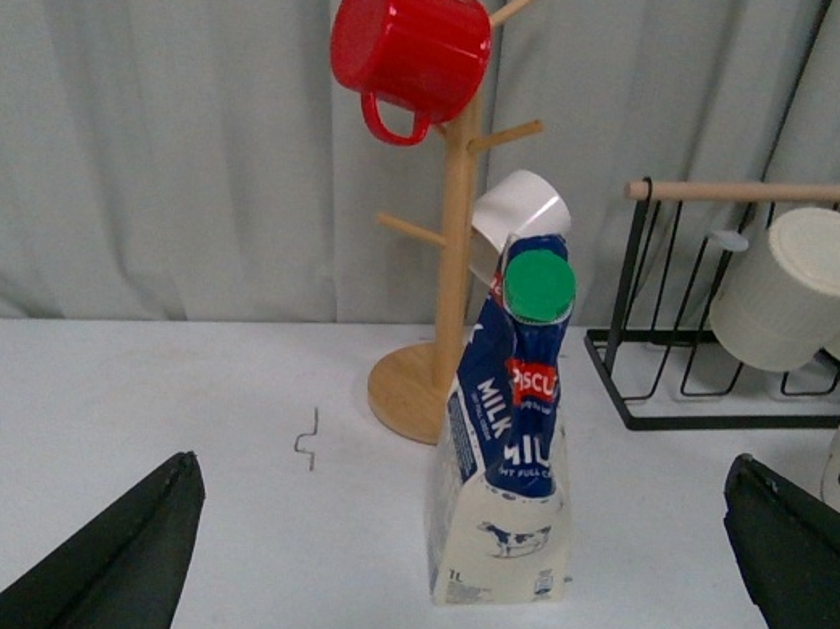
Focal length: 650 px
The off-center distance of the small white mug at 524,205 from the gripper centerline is eighty-six millimetres right.
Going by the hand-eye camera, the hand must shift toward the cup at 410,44 up.
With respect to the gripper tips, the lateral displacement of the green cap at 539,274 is forty-nine millimetres right.
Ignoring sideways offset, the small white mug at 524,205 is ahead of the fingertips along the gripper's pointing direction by three hundred sixty-five millimetres.
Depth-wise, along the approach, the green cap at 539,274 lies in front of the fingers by one hundred fifty-four millimetres.
